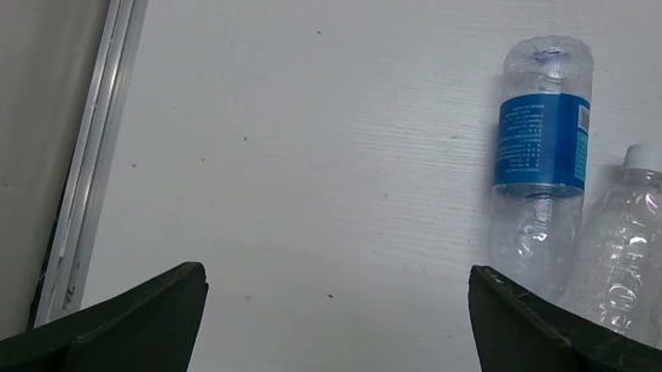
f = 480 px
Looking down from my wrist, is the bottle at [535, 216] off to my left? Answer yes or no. no
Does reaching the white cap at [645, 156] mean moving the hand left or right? From what I can see, right.
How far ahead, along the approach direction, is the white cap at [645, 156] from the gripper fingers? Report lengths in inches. Roughly 6.5 inches.
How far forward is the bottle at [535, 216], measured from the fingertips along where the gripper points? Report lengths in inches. Approximately 5.3 inches.
